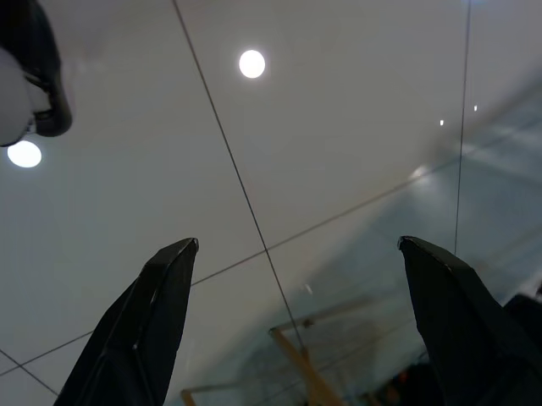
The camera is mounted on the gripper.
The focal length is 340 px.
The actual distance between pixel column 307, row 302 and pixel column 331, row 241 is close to 187mm.
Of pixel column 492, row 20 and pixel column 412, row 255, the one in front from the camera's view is pixel column 412, row 255.
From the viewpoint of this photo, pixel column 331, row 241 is 867mm away.
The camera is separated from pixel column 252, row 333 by 906mm.
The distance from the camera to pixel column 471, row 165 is 924mm.
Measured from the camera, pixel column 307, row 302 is 920mm away.
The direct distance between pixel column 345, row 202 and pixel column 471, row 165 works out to 382mm.
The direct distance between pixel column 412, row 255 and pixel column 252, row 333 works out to 875mm.
